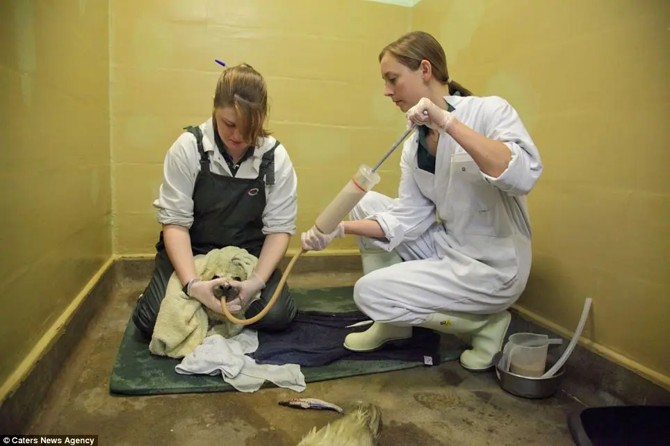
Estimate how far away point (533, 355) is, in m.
1.412
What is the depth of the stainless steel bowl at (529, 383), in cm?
137.7
